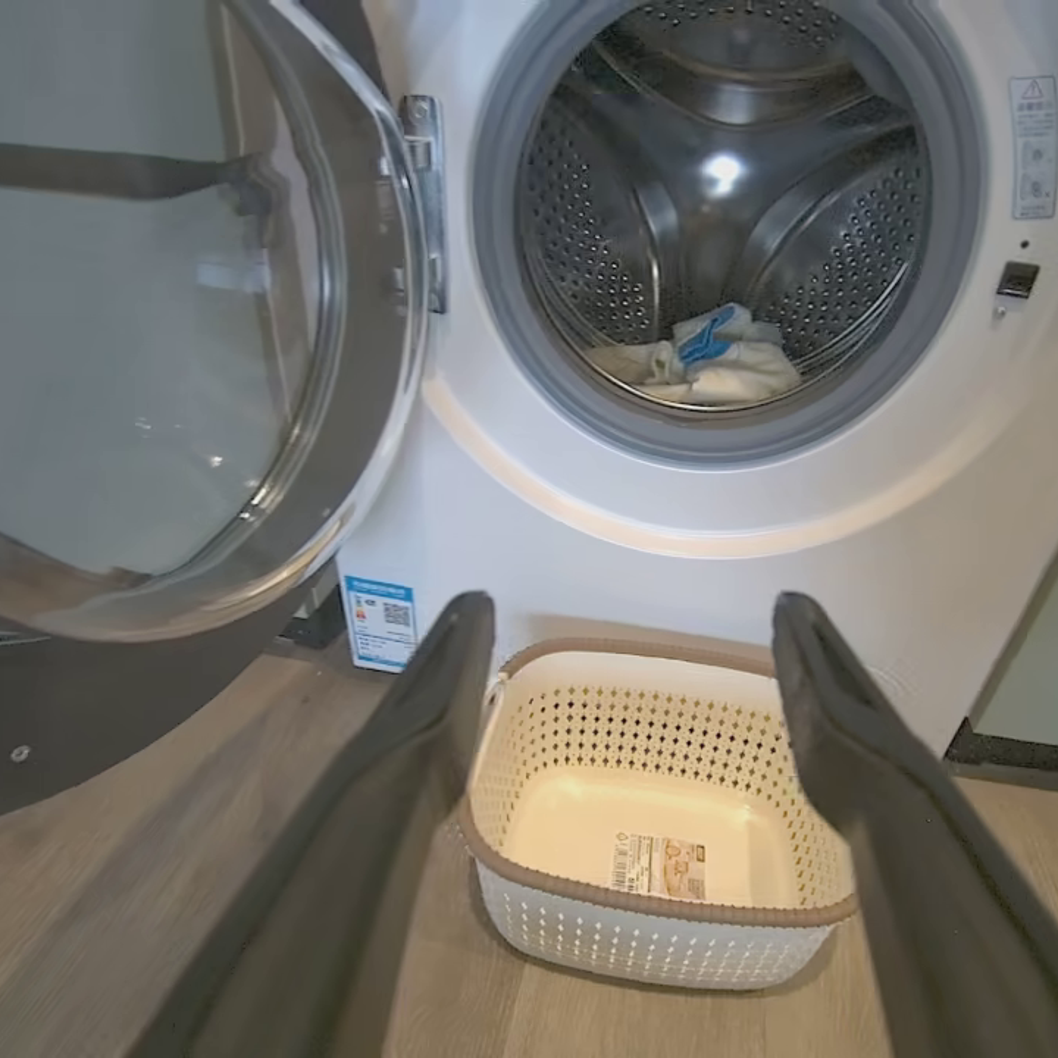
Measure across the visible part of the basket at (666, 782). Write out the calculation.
True span ≈ 24.8 cm
Edge pixels: (641, 980), (683, 653)
Span in the image = √((683 - 641)² + (980 - 653)²) = 330 px
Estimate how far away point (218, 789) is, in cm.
65.1
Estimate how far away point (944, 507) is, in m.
0.544
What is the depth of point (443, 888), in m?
0.586
